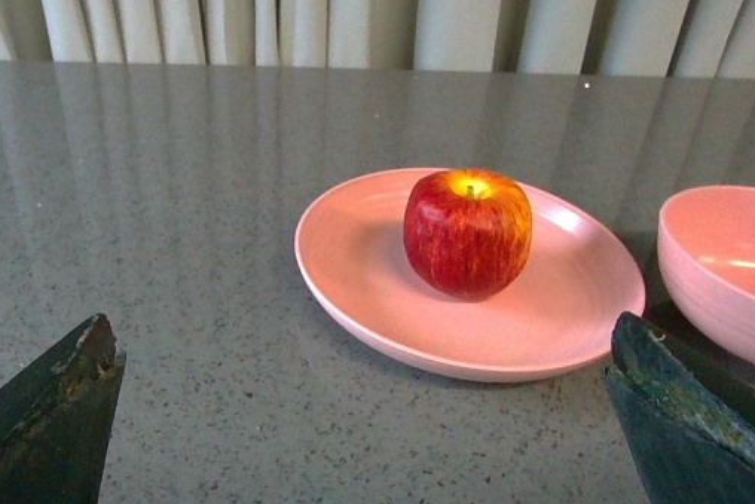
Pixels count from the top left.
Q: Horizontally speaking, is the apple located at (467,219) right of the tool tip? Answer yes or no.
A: Yes.
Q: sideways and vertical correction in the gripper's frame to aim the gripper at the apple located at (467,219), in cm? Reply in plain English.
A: To line the gripper up with the apple located at (467,219) in its own frame, it should move 7.7 centimetres right and 9.2 centimetres down.
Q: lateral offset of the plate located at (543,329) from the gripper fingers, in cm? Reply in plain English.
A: To be in line with the plate located at (543,329), the fingertips should slide 12.1 centimetres right.
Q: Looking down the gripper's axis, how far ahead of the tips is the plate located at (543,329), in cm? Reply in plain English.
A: To be level with the plate located at (543,329), the gripper must still advance 16.1 centimetres.
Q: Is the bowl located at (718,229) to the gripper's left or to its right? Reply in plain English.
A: To line up with the bowl located at (718,229), the gripper must shift right.
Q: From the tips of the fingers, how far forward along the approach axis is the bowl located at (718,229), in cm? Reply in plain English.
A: The approach-axis offset between the TCP and the bowl located at (718,229) is 22.1 centimetres.
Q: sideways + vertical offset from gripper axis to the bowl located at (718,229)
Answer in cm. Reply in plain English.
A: To line the gripper up with the bowl located at (718,229) in its own frame, it should move 24.5 centimetres right and 12.5 centimetres down.
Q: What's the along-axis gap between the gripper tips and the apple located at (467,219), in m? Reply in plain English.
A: Only counting the approach direction, the apple located at (467,219) is forward of the fingertip plane by 0.179 metres.
